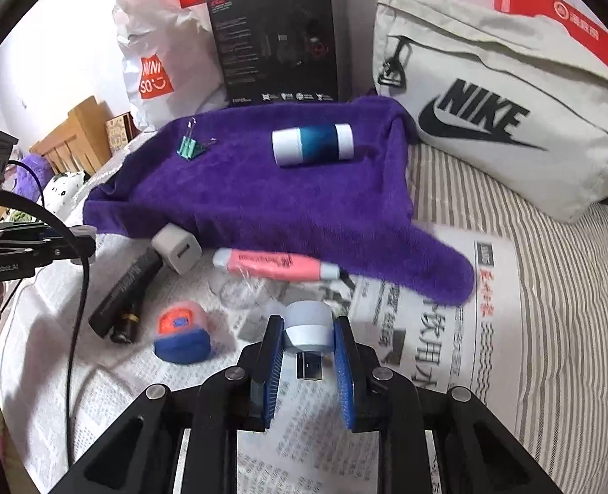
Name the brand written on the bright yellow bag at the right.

The bag is white, not yellow; it says NIKE.

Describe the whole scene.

A black gripper with blue pads holds a small white object above a surface covered with newspaper and striped fabric. Small items, including a pink tube and a white block, lie around a purple cloth. A white bag, a black box and a plastic bag stand at the back.

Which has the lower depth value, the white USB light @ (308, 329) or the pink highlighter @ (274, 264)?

white USB light

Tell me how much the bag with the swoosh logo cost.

I can't tell what the bag cost from the photo.

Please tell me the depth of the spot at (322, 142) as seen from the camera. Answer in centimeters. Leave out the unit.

22.9

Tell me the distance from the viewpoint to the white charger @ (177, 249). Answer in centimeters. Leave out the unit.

17.4

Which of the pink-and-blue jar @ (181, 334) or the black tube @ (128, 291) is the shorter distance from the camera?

pink-and-blue jar

